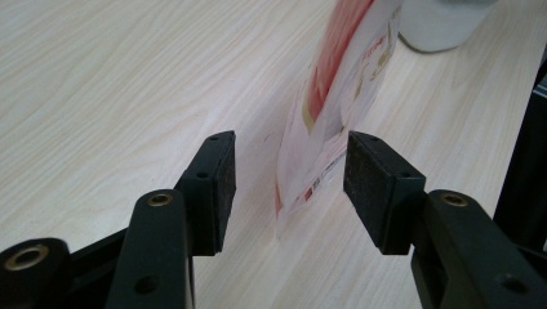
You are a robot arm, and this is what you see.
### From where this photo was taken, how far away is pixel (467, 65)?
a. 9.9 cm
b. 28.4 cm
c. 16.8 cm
b

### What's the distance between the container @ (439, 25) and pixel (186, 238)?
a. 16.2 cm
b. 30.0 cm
b

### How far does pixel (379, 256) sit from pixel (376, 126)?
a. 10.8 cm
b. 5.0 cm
a

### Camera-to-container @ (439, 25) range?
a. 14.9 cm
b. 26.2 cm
b

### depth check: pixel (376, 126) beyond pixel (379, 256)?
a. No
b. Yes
b

